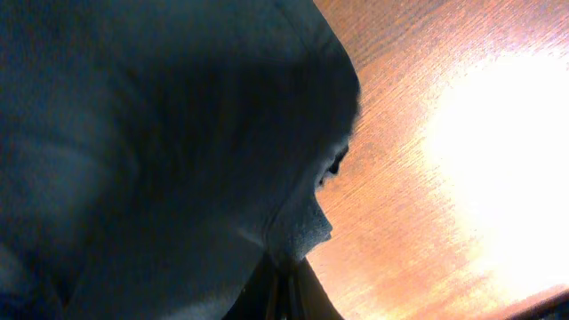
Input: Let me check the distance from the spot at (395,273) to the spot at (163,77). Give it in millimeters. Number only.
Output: 313
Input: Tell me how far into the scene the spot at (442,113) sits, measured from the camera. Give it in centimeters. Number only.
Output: 25.1
